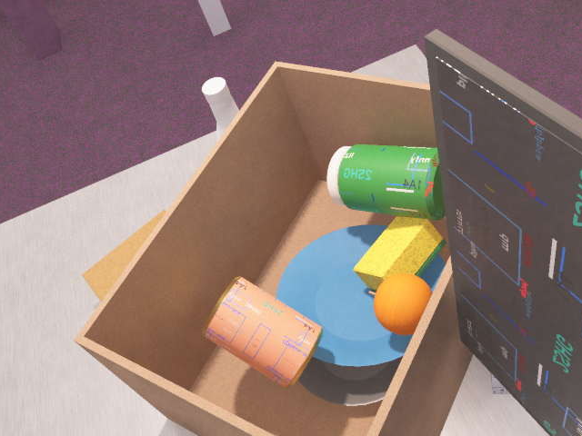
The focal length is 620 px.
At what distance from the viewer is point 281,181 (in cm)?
82.9

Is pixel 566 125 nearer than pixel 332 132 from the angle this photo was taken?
Yes

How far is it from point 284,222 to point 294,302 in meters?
0.146

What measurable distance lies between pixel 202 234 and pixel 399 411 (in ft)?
1.025

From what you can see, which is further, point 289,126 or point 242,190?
point 289,126

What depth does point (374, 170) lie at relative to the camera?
0.702 meters

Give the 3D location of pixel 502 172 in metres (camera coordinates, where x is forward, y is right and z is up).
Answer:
(0.330, 0.110, 0.024)

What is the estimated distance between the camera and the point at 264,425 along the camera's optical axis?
28.23 inches

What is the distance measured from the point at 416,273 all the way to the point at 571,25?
5.662ft

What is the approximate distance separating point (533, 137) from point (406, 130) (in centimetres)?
45.1

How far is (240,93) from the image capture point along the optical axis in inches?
91.68

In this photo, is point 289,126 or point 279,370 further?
point 289,126

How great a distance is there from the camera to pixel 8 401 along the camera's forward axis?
32.78 inches

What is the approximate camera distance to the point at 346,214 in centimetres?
86.6

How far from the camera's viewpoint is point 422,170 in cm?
66.7

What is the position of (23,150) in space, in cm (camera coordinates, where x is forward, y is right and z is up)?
(248.3, -108.6, 27.5)

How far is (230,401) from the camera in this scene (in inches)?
29.34
